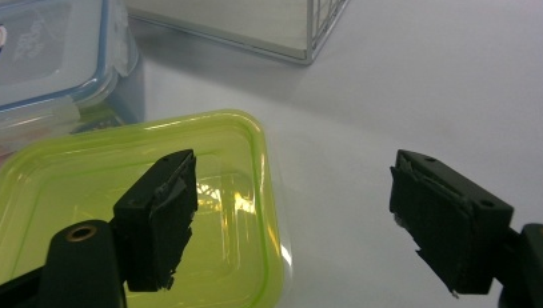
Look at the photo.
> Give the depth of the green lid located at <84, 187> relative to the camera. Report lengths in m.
0.156
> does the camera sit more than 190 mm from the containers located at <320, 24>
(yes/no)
Yes
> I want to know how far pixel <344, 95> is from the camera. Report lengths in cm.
23.1
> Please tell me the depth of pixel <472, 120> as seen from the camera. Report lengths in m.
0.209
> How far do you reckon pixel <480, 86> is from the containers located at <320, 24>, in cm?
13.6
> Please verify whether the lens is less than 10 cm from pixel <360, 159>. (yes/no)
No
